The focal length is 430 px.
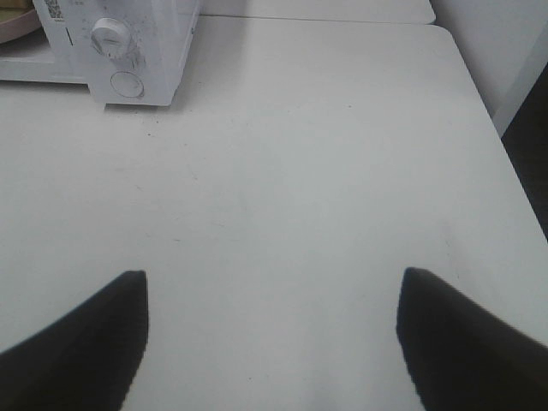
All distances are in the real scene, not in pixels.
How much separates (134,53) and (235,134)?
139mm

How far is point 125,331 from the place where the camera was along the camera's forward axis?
0.331 ft

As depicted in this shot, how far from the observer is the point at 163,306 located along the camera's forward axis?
36.5cm

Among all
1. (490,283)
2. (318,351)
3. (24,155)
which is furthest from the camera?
(24,155)

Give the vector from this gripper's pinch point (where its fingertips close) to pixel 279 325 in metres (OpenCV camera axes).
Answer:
(0.004, 0.082, 0.234)

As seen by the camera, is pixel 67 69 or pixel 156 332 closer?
pixel 156 332

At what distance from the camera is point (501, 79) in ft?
1.842

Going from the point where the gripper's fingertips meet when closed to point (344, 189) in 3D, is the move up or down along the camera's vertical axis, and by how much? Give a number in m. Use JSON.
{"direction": "up", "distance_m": 0.030}

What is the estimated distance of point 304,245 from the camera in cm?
40.6

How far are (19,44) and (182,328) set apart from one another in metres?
0.414

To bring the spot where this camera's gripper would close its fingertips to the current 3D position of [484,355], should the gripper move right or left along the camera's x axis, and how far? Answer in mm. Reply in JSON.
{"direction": "right", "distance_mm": 39}

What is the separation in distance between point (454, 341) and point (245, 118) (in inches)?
17.99

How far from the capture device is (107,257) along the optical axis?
395 millimetres

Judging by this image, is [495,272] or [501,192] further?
[501,192]

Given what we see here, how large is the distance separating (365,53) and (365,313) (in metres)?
0.409

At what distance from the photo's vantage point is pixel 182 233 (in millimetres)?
413

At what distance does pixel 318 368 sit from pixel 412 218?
0.180 metres

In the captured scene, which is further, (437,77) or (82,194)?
(437,77)

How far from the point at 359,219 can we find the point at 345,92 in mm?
211

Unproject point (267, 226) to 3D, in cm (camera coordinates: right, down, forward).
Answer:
(-0.6, 3.7, 42.0)

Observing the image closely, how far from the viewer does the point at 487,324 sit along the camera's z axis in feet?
0.288

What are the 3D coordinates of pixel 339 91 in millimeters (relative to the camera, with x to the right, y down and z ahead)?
(87, -129, 568)

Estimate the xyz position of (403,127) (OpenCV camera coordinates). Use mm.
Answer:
(159, -75, 524)

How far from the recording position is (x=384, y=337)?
34.9 centimetres

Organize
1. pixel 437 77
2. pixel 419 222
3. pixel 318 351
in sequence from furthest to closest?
pixel 437 77 → pixel 419 222 → pixel 318 351

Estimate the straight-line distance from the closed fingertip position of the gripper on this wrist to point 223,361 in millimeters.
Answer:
241

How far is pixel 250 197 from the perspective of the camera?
0.445 m
